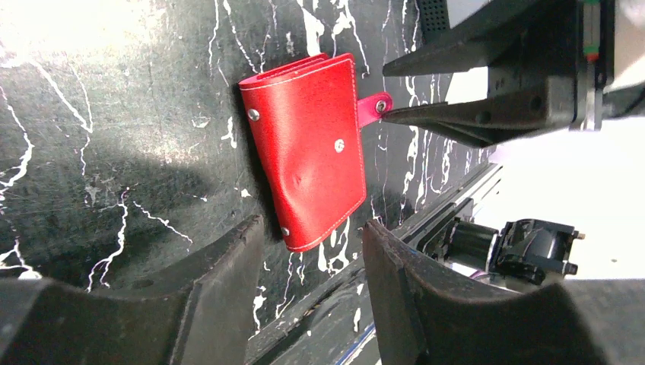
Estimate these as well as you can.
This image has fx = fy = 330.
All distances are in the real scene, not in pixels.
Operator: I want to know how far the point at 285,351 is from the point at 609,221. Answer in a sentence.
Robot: They're about 0.637 meters apart.
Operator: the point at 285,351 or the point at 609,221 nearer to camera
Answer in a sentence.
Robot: The point at 285,351 is closest.
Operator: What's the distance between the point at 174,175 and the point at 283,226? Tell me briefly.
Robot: Approximately 0.071 meters.
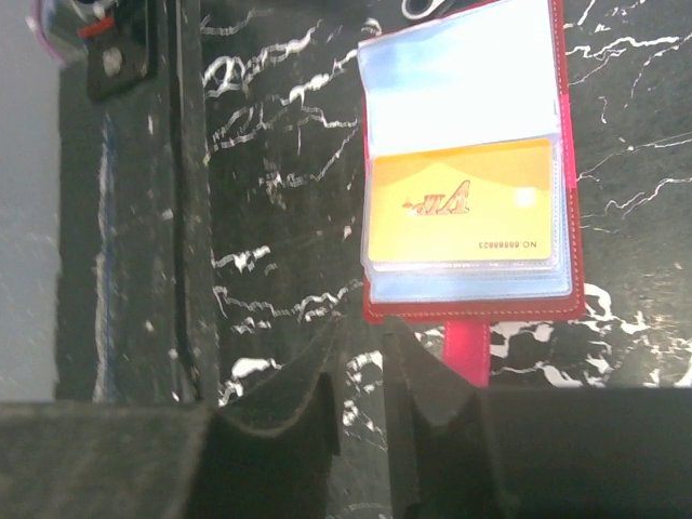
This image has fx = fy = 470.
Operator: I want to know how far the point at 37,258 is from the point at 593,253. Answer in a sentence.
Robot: They're about 0.407 meters apart.
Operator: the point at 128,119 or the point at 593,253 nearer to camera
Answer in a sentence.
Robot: The point at 593,253 is closest.
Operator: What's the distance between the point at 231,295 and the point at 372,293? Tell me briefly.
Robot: Approximately 0.099 meters.
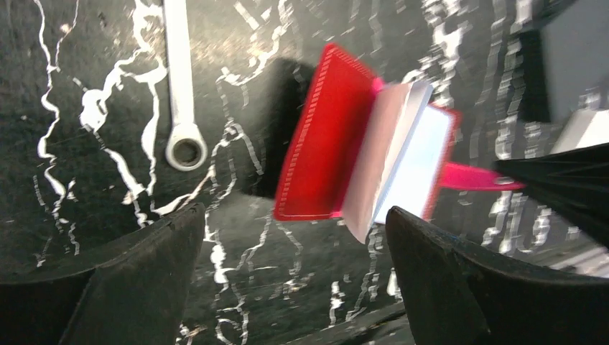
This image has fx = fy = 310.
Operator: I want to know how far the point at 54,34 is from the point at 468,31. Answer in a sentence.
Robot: They're about 0.290 meters apart.
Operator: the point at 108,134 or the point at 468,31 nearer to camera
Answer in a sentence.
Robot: The point at 108,134 is closest.
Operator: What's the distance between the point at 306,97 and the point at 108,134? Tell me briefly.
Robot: Approximately 0.119 meters.
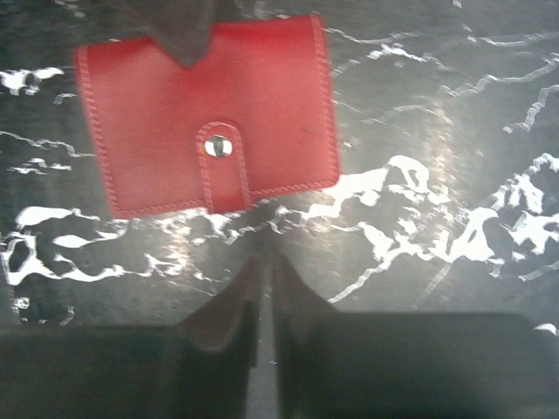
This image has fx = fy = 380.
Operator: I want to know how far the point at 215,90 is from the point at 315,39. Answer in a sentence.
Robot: They're about 0.047 meters apart.
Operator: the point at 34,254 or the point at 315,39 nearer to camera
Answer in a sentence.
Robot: The point at 315,39 is closest.
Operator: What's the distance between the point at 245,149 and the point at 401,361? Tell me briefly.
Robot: Approximately 0.138 meters.
